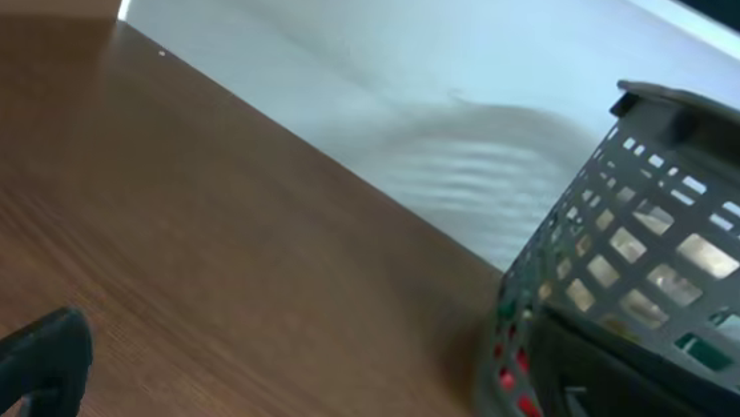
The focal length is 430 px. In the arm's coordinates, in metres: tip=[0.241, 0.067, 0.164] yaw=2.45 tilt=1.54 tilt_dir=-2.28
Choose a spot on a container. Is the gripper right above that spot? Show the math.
Container: pixel (614, 285)
Where the gripper would land: below the image
Gap right in the image ≈ 0.215 m
Gap up in the image ≈ 0.137 m
Image right, in the arm's axes = (cos(yaw), sin(yaw)) = (cos(2.45), sin(2.45)) = (-0.770, 0.638)
Image up, in the arm's axes = (-sin(yaw), cos(yaw)) = (-0.638, -0.770)
Move = gap right · image right + gap up · image up = 0.215 · (-0.770, 0.638) + 0.137 · (-0.638, -0.770) = (-0.253, 0.032) m
Goal = tip + move = (0.241, 0.067) + (-0.253, 0.032) = (-0.012, 0.099) m
Length of the move = √((-0.253)² + 0.032²) = 0.255 m
Lined up (within 0.02 m)? 0.255 ≥ 0.02, so no
